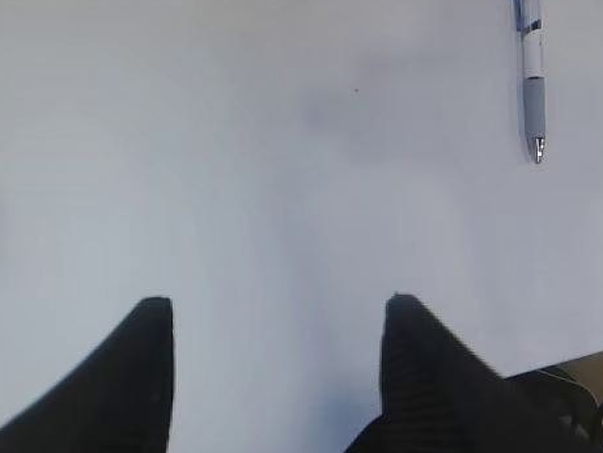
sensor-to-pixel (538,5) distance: 42.4 cm
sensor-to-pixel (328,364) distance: 38.8 cm
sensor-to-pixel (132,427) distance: 8.9 cm
